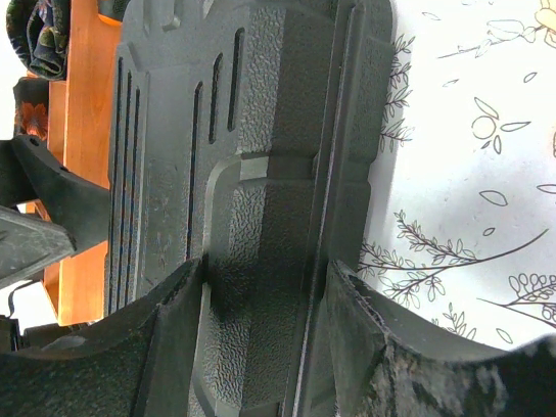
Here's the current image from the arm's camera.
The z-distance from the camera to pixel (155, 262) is 18.6 centimeters.
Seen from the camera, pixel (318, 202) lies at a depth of 13.3 centimeters.
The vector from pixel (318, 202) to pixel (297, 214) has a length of 0.9 centimeters.
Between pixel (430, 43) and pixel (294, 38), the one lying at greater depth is pixel (430, 43).
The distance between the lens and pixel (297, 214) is 12.8 centimeters.
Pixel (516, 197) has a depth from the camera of 12.5 centimeters.
